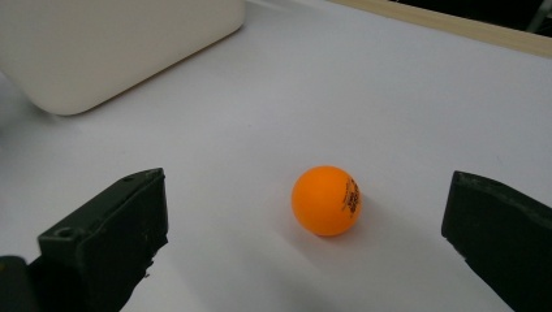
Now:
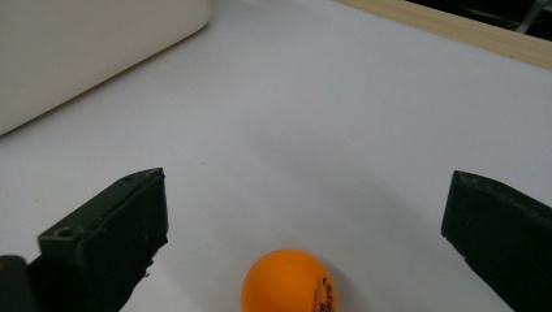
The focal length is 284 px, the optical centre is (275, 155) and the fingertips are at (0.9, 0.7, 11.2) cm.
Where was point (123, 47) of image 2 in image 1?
[180, 41]
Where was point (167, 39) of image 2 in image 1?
[212, 36]
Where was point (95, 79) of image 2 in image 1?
[158, 67]
